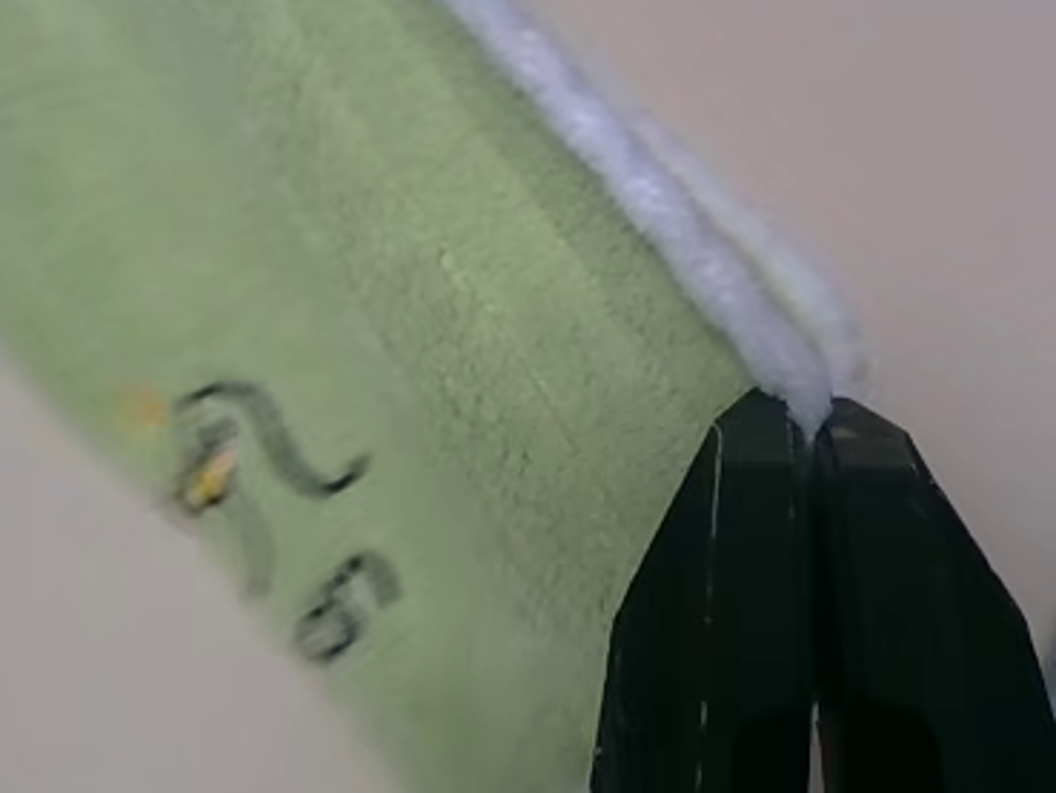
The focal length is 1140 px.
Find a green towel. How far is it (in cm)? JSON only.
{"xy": [101, 27], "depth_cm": 17.5}
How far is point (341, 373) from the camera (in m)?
0.170
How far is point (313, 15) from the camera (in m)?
0.176
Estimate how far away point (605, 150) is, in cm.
17.5
